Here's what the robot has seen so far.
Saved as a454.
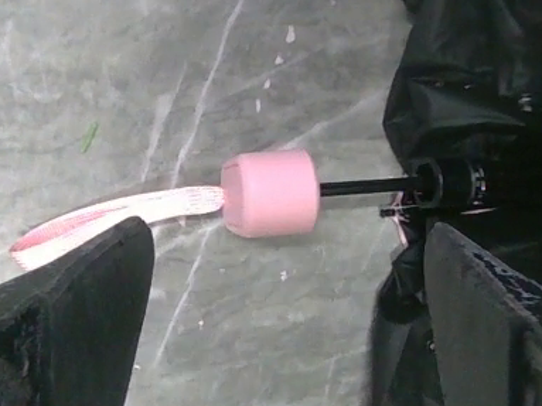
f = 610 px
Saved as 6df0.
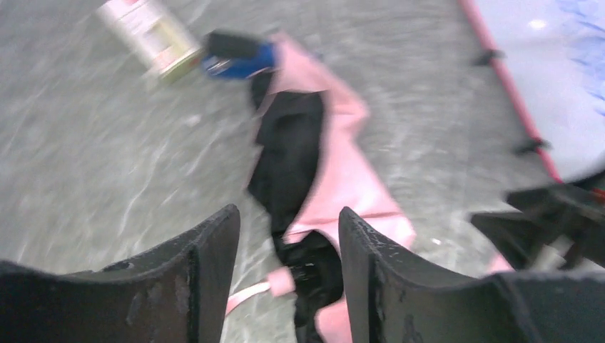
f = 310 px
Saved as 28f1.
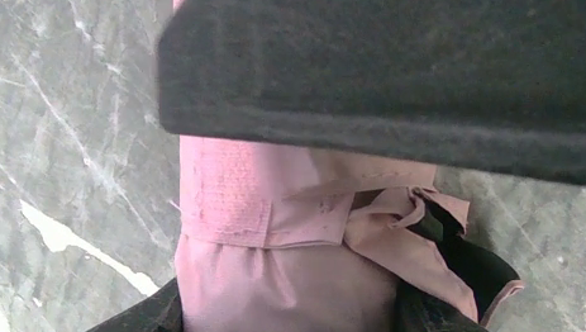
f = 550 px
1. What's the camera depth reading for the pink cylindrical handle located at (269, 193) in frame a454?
220 millimeters
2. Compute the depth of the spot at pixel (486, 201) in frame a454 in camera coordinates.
230 millimeters
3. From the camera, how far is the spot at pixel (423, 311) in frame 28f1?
100 millimeters
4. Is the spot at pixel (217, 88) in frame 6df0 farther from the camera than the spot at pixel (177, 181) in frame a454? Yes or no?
yes
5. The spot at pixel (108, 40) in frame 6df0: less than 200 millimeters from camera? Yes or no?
no
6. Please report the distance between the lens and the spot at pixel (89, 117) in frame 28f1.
174 millimeters
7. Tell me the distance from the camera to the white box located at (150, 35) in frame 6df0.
366 millimeters
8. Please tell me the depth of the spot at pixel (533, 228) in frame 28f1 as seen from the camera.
139 millimeters
